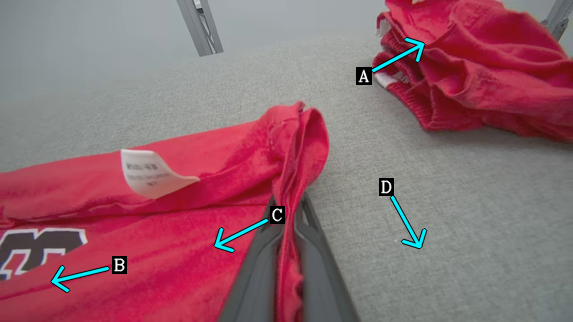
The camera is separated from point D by 0.107 m.
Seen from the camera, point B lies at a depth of 0.104 m.
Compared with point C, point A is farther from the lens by 0.027 m.
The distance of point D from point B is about 0.180 m.
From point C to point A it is 0.169 m.
